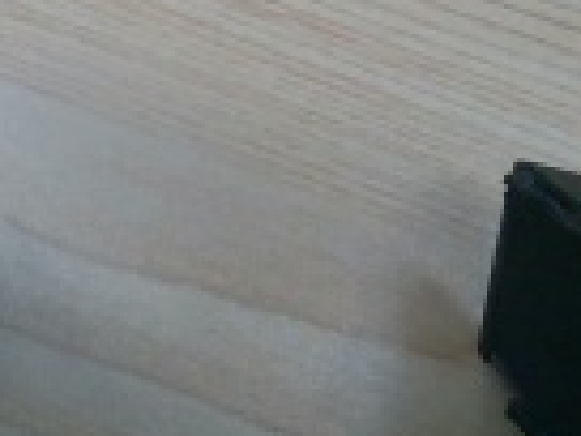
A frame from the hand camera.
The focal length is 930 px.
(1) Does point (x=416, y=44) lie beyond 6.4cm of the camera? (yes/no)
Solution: Yes
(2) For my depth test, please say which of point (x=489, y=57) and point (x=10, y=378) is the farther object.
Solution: Point (x=489, y=57)
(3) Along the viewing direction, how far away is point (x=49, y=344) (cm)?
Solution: 10.5cm
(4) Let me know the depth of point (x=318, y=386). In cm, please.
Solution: 10.9cm
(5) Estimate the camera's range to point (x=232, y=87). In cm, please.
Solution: 12.6cm
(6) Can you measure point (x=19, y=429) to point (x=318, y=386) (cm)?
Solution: 3.4cm
